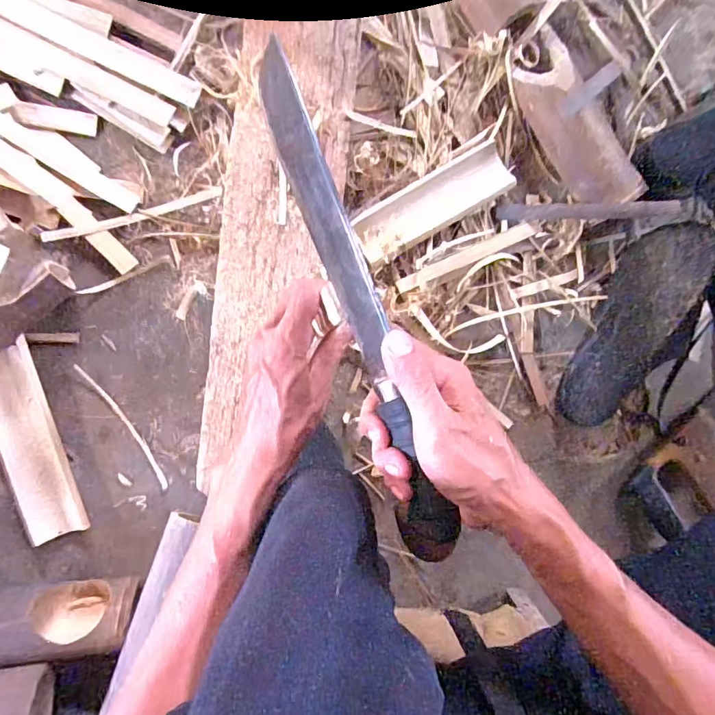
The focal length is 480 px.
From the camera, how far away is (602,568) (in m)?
0.257

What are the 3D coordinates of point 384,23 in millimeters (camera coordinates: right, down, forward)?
(30, -369, 528)

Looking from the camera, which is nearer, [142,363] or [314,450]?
[314,450]

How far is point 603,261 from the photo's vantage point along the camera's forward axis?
576mm

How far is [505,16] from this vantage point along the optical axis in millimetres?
494

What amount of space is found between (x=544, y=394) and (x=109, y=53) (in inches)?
23.59

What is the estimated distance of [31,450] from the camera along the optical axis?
1.638 feet

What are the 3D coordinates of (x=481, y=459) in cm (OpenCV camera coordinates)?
(6.7, 5.5, 25.7)

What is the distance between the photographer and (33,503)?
0.500 metres

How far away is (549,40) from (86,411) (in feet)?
2.118

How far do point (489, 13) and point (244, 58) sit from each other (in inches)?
10.13

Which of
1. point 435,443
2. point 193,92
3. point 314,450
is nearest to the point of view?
point 435,443

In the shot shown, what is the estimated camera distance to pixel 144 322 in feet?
1.707

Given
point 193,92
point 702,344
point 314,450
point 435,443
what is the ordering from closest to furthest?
point 435,443 → point 314,450 → point 193,92 → point 702,344

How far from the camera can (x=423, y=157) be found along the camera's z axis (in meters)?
0.526

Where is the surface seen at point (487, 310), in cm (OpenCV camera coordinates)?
(15.1, -5.5, 55.6)

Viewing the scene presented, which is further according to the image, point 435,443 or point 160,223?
point 160,223

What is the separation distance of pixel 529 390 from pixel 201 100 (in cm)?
48.5

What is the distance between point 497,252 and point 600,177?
13.3 centimetres

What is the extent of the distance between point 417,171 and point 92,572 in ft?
1.855

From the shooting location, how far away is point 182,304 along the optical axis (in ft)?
1.709

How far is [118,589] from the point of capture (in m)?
0.484

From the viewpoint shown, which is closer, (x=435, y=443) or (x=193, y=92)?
(x=435, y=443)
